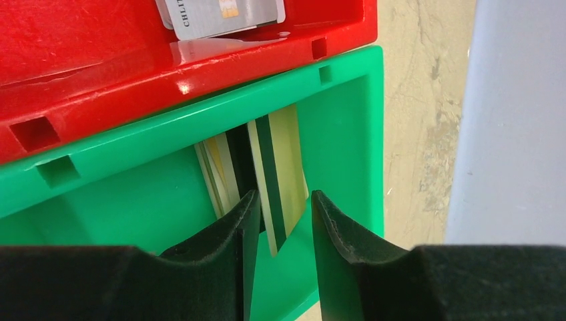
Prompt: is the point at (138, 225) behind the point at (35, 188) depth-wise
Response: yes

Prompt: Please identify which of the point at (270, 185) and the point at (23, 175) is nearest the camera.
Response: Between the point at (270, 185) and the point at (23, 175), the lens is nearest to the point at (23, 175).

Prompt: Give an estimate of the distance between the point at (28, 26) and the point at (270, 185).
Response: As the crow flies, the point at (28, 26) to the point at (270, 185) is 122 millimeters.

Prompt: How far does the point at (23, 175) sit from the point at (35, 188)?
Response: The point at (35, 188) and the point at (23, 175) are 4 millimeters apart.

Prompt: Which is closest to the camera between the point at (28, 26) and the point at (457, 151)?
Response: Comparing the point at (28, 26) and the point at (457, 151), the smaller distance from the camera belongs to the point at (28, 26).

